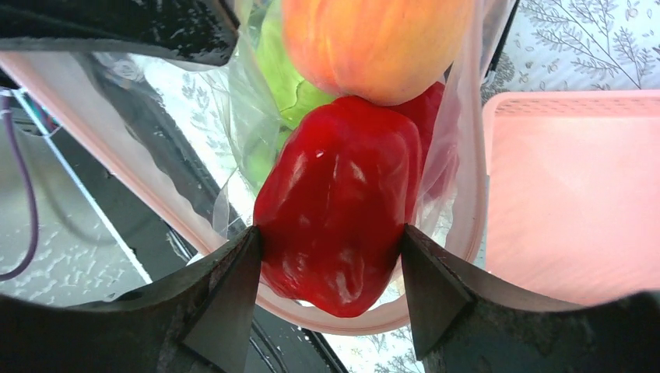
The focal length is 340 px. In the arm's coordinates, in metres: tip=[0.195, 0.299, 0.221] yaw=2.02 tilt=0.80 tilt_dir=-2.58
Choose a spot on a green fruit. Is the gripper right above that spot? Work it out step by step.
Green fruit: at (299, 96)
Spot straight below the gripper: (331, 231)
Offset right in the image ≈ -0.017 m
Offset up in the image ≈ 0.063 m
Image right, in the arm's axes = (cos(yaw), sin(yaw)) = (cos(2.02), sin(2.02)) = (-0.434, 0.901)
Image up, in the arm's axes = (-sin(yaw), cos(yaw)) = (-0.901, -0.434)
Move = offset right × image right + offset up × image up = -0.017 × (-0.434, 0.901) + 0.063 × (-0.901, -0.434) = (-0.049, -0.043) m
New position = tip + move = (0.195, 0.299) + (-0.049, -0.043) = (0.146, 0.256) m
Distance to move = √((-0.049)² + (-0.043)²) = 0.065 m
Lined up (within 0.02 m)? 0.065 ≥ 0.02, so no
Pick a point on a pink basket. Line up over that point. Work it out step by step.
Pink basket: at (573, 140)
Spot straight below the gripper: (331, 231)
Offset right in the image ≈ 0.216 m
Offset up in the image ≈ 0.051 m
Image right, in the arm's axes = (cos(yaw), sin(yaw)) = (cos(2.02), sin(2.02)) = (-0.434, 0.901)
Image up, in the arm's axes = (-sin(yaw), cos(yaw)) = (-0.901, -0.434)
Move = offset right × image right + offset up × image up = 0.216 × (-0.434, 0.901) + 0.051 × (-0.901, -0.434) = (-0.140, 0.172) m
New position = tip + move = (0.195, 0.299) + (-0.140, 0.172) = (0.055, 0.471) m
Distance to move = √((-0.140)² + 0.172²) = 0.222 m
Lined up before the move (within 0.02 m)? 0.222 ≥ 0.02, so no
